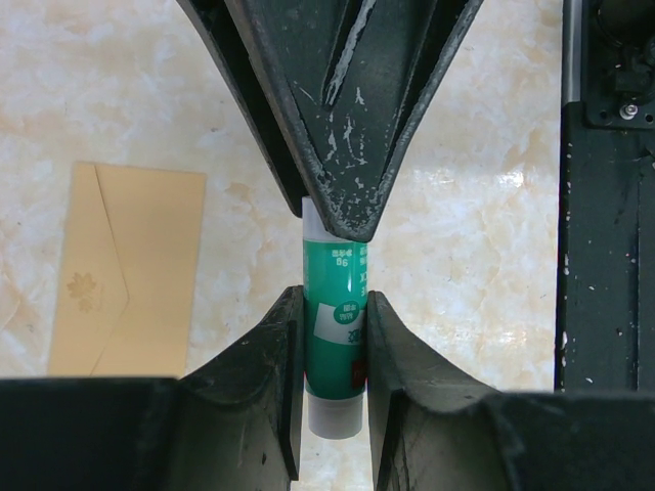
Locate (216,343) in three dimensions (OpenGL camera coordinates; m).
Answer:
(-0.092, -0.081, -0.366)

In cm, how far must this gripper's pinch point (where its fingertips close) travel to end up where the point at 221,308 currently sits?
23.9

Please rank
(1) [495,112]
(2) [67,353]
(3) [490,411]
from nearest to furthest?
1. (3) [490,411]
2. (2) [67,353]
3. (1) [495,112]

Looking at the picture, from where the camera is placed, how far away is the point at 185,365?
0.364 meters

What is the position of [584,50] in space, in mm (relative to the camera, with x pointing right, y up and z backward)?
(228, 173, -384)

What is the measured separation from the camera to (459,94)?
0.388m

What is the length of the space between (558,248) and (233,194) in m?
0.284

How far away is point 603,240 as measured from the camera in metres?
0.376

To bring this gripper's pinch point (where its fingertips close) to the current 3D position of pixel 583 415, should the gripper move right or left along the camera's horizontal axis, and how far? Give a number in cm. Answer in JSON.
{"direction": "right", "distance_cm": 1.6}

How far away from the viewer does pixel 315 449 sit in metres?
0.360

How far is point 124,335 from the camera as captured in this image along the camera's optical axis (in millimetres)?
365

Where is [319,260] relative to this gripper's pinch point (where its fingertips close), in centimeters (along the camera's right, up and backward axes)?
(-0.5, 1.5, 2.5)

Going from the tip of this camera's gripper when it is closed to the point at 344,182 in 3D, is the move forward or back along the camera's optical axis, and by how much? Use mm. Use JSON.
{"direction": "back", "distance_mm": 37}

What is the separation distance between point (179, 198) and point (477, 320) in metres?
0.272

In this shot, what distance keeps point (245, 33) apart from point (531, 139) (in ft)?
1.160

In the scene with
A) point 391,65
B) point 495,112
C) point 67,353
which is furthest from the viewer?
point 495,112

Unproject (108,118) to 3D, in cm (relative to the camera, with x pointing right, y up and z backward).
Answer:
(-18.8, 10.9, -38.1)

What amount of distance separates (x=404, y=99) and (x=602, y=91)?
36.1 cm

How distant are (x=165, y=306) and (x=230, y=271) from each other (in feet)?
0.199

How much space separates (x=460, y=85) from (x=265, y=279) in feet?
0.789

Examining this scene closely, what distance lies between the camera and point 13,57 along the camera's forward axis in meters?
0.384

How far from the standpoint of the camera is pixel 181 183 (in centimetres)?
37.6

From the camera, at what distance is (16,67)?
1.259 feet

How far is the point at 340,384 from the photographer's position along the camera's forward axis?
5.11 inches

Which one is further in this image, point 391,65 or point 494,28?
point 494,28

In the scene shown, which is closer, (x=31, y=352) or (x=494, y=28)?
(x=31, y=352)

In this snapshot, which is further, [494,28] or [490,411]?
[494,28]
